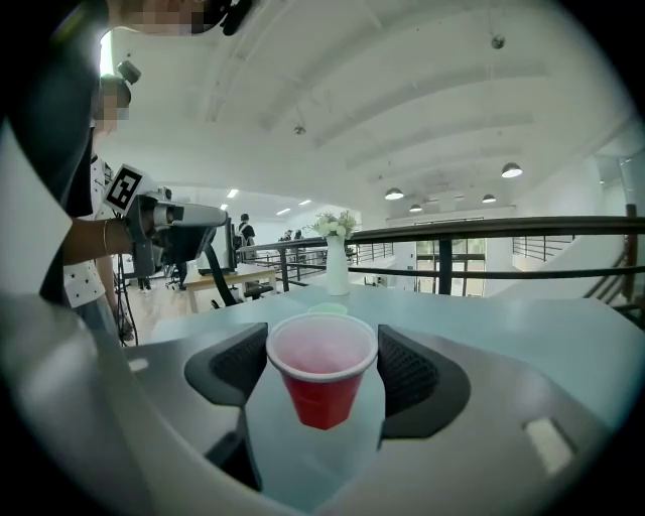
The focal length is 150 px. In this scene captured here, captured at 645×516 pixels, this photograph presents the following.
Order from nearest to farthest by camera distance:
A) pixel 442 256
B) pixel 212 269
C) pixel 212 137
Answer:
pixel 212 269
pixel 442 256
pixel 212 137

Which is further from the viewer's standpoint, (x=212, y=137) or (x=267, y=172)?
(x=267, y=172)

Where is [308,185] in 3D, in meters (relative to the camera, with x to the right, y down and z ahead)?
(-0.410, -1.909, 4.109)

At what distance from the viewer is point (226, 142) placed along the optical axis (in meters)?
2.35

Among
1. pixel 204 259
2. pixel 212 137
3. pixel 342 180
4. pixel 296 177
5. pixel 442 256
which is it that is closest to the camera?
pixel 442 256

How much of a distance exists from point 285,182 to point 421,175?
15.614ft

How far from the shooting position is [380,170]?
4.86m

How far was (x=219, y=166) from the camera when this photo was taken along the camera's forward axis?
244.9 centimetres

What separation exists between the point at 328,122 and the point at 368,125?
0.96m

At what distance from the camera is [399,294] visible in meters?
0.55

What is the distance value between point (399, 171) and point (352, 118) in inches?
110.55

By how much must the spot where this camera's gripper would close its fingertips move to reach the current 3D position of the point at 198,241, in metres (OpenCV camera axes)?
(-0.193, -0.072, 0.098)

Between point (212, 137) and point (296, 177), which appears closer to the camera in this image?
point (212, 137)

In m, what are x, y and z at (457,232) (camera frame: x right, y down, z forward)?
(0.588, -0.094, 0.546)

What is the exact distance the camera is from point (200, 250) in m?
0.22

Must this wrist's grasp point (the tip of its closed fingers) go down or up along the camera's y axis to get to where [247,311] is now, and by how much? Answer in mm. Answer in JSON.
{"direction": "down", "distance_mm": 151}

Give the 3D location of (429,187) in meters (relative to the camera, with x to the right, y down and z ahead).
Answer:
(4.065, -2.510, 4.916)

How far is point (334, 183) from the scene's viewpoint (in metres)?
4.69

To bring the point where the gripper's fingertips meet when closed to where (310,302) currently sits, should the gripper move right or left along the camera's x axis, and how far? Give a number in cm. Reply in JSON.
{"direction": "left", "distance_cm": 4.0}

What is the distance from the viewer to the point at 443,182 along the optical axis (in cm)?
441.2

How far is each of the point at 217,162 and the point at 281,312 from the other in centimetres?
337.2

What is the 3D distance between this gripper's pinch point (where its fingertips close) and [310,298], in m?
0.51

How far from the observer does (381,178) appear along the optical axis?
5154mm

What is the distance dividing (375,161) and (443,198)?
3.08 m

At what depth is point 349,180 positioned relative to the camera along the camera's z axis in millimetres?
5063

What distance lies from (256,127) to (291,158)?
3.720ft
